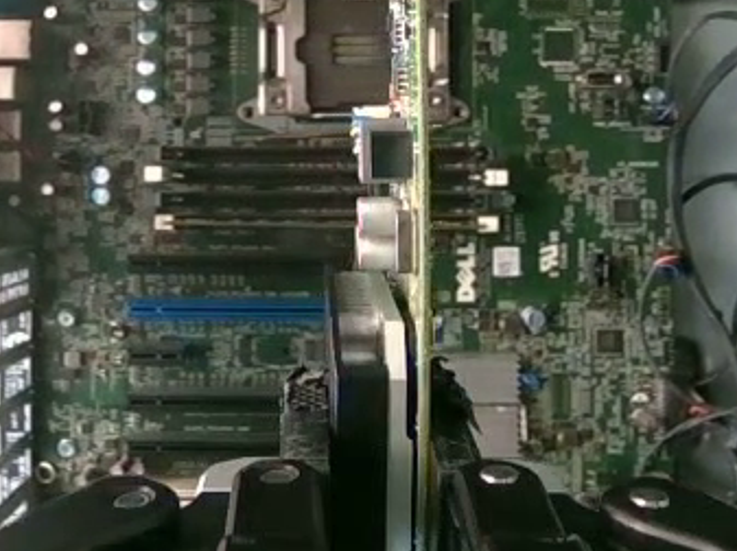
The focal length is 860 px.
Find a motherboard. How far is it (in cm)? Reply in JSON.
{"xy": [208, 66], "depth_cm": 38.5}
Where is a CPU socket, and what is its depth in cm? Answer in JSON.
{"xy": [324, 42], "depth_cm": 38.6}
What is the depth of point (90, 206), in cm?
38.9
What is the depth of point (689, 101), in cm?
38.6
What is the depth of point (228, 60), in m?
0.389
